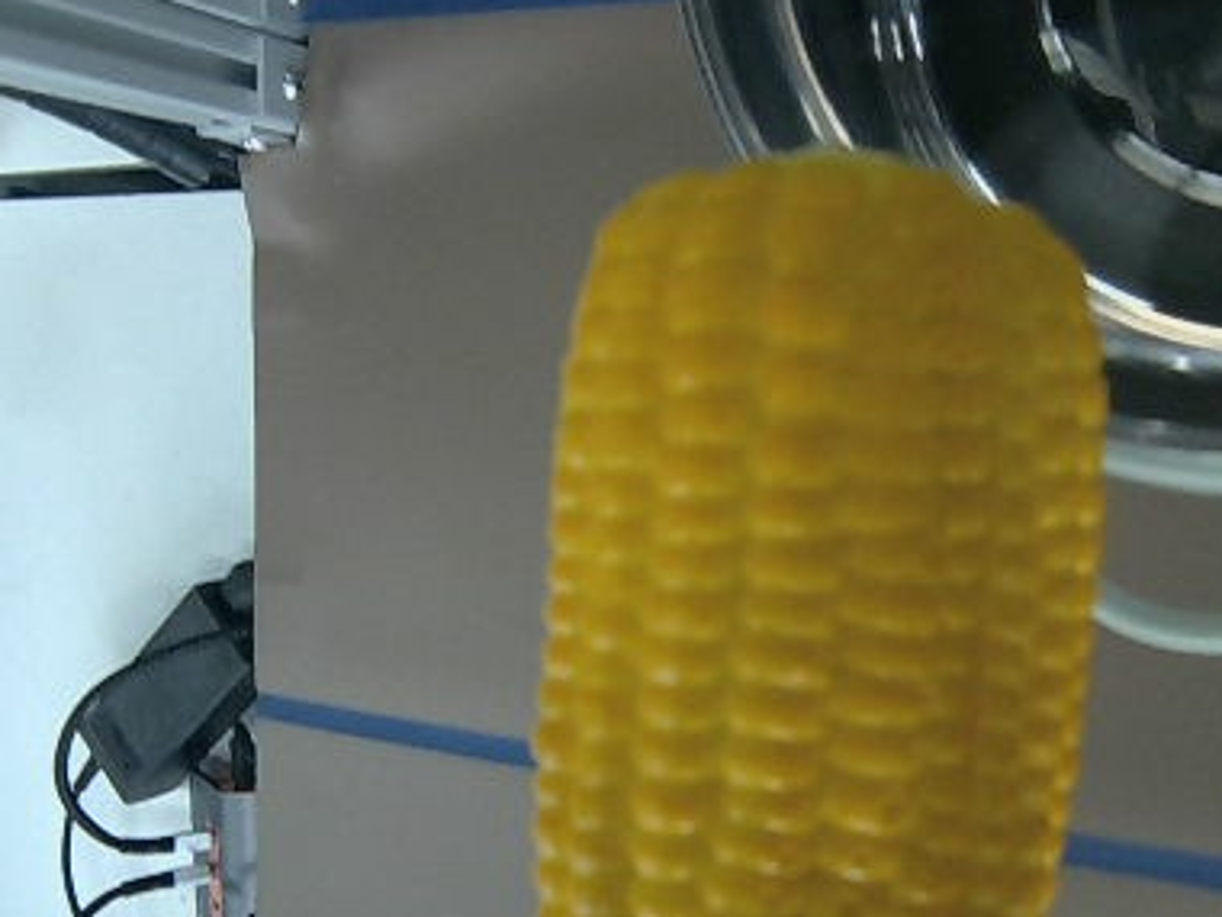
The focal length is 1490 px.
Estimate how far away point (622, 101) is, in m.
0.451
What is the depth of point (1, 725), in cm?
72.4
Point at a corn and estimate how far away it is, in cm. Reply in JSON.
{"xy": [824, 500], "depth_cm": 12.2}
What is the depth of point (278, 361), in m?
0.521
